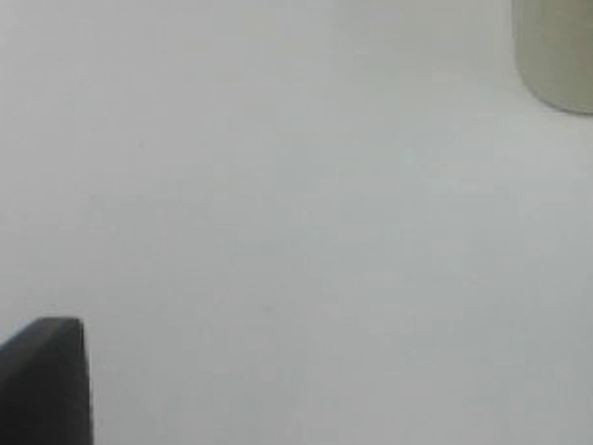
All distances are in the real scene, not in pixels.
Please estimate how far point (189, 105) lies from point (557, 224). 0.178 metres.
Depth estimate for point (306, 220), please. 0.424 metres.
Camera distance of point (189, 105)? 0.461 metres.
depth of point (259, 162) 0.442 metres.
Point (129, 228): more than 1 metre from the lens or not? Nope.
Estimate the distance between the camera and point (389, 119). 0.451 metres.
